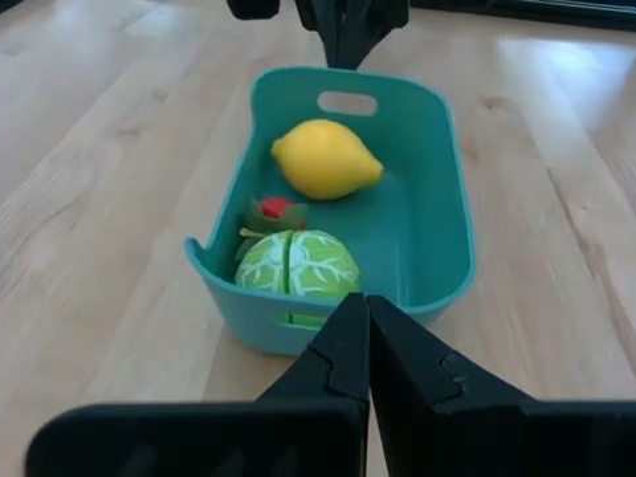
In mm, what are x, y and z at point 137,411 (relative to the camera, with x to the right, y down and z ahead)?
(-15, 15, 36)

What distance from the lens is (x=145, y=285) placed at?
21.0 cm

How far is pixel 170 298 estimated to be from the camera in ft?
0.673

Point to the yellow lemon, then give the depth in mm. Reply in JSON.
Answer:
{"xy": [326, 158], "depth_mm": 228}

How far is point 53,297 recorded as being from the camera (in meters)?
0.202

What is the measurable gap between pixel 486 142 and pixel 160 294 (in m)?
0.247

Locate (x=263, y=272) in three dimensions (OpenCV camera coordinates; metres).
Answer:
(-0.021, 0.013, 0.167)

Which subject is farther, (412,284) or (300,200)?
(300,200)

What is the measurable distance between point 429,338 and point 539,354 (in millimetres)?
143

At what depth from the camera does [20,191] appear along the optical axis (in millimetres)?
250

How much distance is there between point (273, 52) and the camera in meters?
0.394

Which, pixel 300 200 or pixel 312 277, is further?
pixel 300 200

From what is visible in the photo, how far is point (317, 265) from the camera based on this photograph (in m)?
0.169

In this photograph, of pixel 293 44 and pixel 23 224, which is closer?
pixel 23 224

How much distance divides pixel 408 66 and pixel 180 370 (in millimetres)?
331

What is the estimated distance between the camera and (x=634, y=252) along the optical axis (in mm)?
242

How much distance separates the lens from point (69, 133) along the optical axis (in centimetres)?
29.2

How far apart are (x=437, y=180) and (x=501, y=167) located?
9.8 cm
